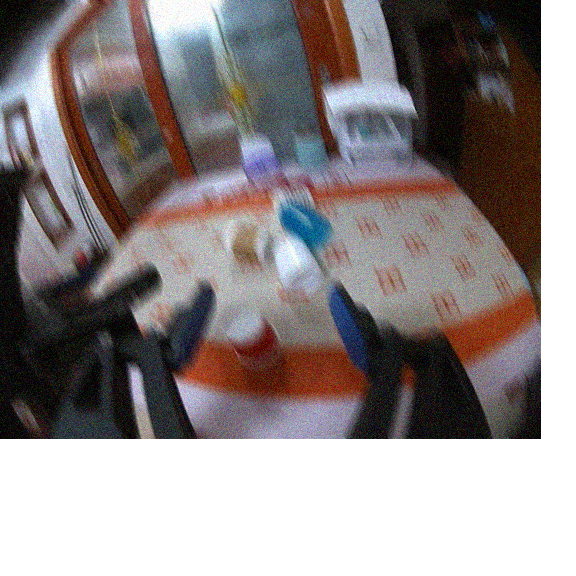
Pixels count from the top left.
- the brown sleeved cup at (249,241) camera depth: 39.1 cm
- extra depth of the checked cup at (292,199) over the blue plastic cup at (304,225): 8.5 cm
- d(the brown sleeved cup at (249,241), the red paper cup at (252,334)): 20.1 cm
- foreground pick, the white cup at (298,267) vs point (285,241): The white cup at (298,267)
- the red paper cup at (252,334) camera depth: 21.7 cm
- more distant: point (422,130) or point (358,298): Point (422,130)
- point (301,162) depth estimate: 71.9 cm
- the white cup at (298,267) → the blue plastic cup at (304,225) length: 10.6 cm
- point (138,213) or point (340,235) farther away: Point (138,213)
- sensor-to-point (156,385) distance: 4.8 cm
